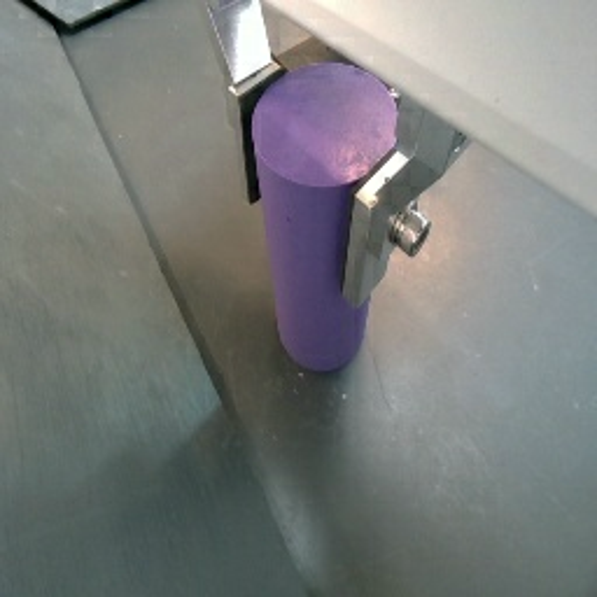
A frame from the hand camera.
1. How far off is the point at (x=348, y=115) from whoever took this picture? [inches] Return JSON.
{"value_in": 5}
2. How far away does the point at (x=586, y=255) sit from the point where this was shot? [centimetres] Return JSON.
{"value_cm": 21}
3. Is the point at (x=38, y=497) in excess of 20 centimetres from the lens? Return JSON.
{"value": false}
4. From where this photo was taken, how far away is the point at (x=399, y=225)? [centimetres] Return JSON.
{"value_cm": 12}
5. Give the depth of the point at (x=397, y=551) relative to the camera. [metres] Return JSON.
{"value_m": 0.16}
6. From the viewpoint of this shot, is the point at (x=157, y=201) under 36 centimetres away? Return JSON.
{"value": true}
